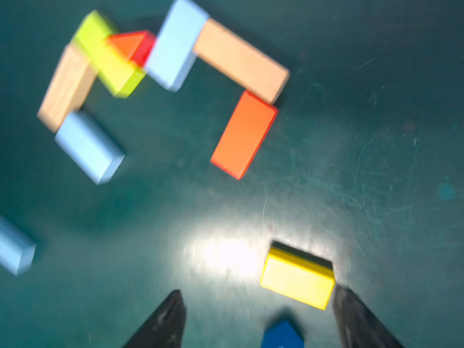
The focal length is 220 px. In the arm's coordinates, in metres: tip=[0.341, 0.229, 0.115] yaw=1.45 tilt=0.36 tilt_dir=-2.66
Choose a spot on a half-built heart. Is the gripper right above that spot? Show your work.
Half-built heart: at (240, 61)
Spot straight below the gripper: (285, 225)
Error right in the image ≈ -0.035 m
Error up in the image ≈ 0.124 m
Image right, in the arm's axes = (cos(yaw), sin(yaw)) = (cos(1.45), sin(1.45)) = (0.121, 0.993)
Image up, in the arm's axes = (-sin(yaw), cos(yaw)) = (-0.993, 0.121)
Move = error right × image right + error up × image up = -0.035 × (0.121, 0.993) + 0.124 × (-0.993, 0.121) = (-0.127, -0.020) m
Target = tip + move = (0.341, 0.229) + (-0.127, -0.020) = (0.214, 0.209) m
Length of the move = √((-0.127)² + (-0.020)²) = 0.129 m
Lined up (within 0.02 m)? 0.129 ≥ 0.02, so no
